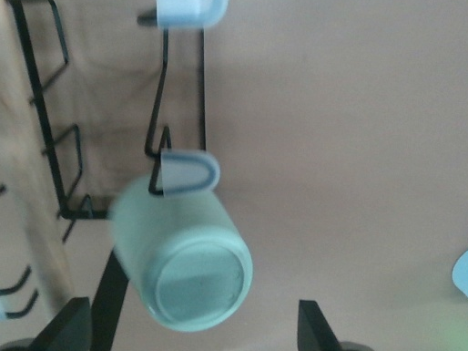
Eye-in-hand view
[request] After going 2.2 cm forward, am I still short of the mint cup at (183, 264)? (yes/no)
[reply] Yes
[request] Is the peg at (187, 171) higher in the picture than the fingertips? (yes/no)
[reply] Yes.
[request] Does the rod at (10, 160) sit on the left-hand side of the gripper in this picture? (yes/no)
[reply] Yes
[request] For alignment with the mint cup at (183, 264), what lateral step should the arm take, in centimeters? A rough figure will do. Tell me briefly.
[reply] It comes to 1 cm left.
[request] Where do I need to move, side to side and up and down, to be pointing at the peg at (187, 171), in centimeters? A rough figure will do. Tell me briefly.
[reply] You'd go 0 cm left and 6 cm up.
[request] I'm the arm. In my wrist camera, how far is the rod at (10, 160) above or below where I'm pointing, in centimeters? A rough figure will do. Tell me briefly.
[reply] 7 cm up in the tool frame.
